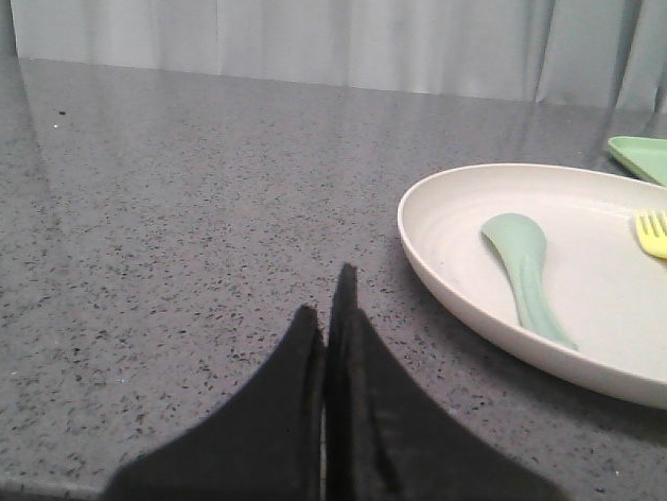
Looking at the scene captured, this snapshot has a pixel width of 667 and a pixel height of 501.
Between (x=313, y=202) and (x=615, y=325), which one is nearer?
(x=615, y=325)

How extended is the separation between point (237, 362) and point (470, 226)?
185mm

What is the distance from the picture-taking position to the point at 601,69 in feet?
2.278

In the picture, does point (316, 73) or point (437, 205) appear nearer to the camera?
point (437, 205)

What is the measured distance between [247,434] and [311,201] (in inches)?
12.17

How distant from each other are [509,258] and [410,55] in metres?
0.492

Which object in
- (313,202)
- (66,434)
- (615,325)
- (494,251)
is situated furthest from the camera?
(313,202)

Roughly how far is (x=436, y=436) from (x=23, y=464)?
16.0cm

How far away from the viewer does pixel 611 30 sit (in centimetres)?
67.0

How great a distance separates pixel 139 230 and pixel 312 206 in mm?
115

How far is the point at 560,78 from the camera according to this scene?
703 mm

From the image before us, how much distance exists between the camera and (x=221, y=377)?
21.3 cm

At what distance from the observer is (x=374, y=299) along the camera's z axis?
26.7cm

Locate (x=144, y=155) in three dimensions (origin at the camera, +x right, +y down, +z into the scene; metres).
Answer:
(-0.157, -0.079, 0.432)

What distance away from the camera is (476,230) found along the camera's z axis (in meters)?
0.335

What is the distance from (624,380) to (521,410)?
39mm

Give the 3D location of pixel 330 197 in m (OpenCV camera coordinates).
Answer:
(-0.002, -0.039, 0.380)

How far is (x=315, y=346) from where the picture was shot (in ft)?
0.347

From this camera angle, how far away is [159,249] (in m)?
0.297

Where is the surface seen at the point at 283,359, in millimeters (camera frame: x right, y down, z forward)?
(-9, 20, 95)

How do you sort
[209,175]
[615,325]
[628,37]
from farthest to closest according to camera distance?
[628,37]
[209,175]
[615,325]

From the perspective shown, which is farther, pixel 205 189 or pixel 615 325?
pixel 205 189

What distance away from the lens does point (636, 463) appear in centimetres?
18.9
